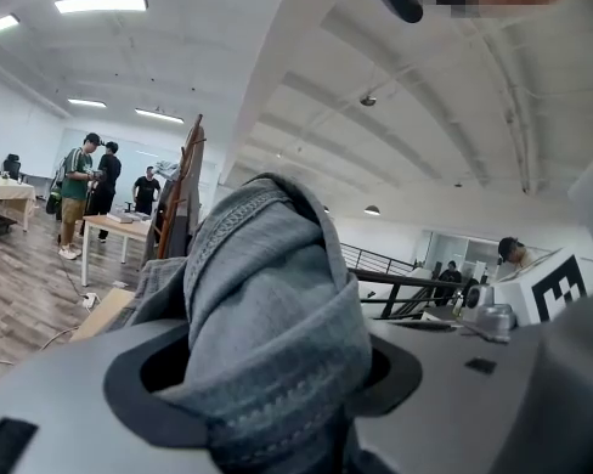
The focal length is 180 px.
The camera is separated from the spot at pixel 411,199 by 593 cm.
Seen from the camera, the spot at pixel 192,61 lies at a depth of 212 cm.
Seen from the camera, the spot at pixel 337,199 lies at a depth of 773 cm.
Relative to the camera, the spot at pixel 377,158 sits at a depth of 488 cm.
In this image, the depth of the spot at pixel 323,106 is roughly 320 cm.
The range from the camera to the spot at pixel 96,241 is 206 cm.
